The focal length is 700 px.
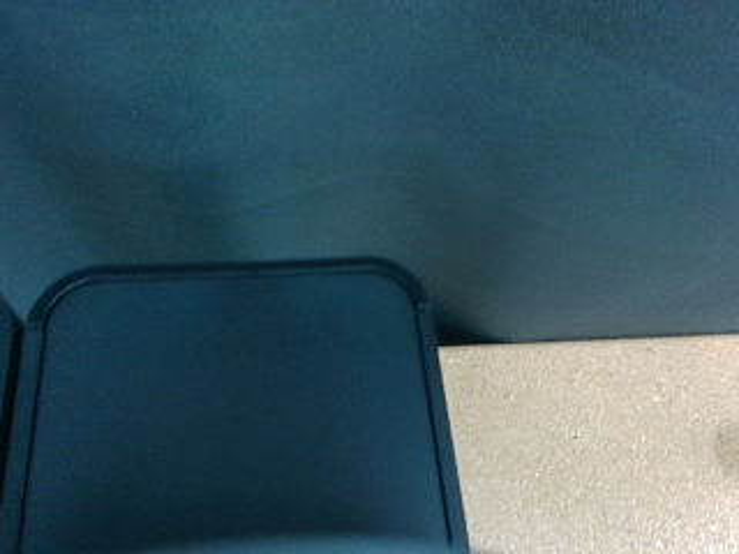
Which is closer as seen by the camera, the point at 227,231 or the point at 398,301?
the point at 398,301

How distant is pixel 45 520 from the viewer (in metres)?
0.179

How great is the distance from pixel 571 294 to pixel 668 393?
6.16 inches

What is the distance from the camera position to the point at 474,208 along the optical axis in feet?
1.294

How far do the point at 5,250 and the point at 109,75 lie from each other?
169mm

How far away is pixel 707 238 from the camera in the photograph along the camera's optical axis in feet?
1.274

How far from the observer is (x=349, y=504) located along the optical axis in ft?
0.627

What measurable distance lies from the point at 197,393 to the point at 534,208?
23.6cm

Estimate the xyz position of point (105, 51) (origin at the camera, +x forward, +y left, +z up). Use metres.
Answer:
(0.266, 0.103, 0.084)

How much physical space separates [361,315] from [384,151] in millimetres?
149

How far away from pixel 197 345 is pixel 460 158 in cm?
19.2

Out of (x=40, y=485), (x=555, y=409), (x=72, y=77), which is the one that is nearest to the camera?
(x=40, y=485)

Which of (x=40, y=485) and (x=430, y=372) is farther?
(x=430, y=372)

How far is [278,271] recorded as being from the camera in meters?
0.223

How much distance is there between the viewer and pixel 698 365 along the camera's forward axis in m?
0.579

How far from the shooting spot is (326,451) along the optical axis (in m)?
0.197

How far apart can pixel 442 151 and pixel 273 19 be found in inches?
4.54

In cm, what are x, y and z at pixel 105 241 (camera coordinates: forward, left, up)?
(39.3, 15.2, 1.9)

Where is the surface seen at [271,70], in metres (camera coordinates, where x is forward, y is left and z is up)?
(0.287, 0.044, 0.083)

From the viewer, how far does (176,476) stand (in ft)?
0.619

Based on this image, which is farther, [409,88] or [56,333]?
[409,88]

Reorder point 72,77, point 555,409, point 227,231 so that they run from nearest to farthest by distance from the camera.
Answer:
point 72,77 → point 227,231 → point 555,409

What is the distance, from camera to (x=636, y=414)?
1.805 feet
